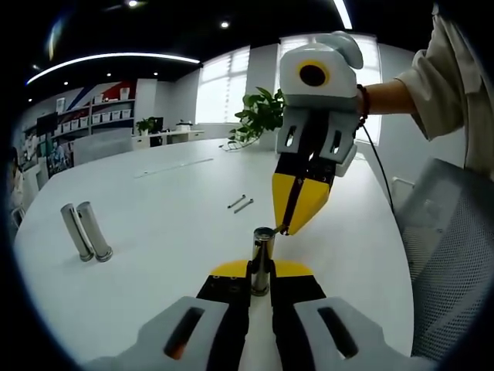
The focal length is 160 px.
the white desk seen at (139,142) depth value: 208.8 cm
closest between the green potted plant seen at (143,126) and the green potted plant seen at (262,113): the green potted plant seen at (262,113)
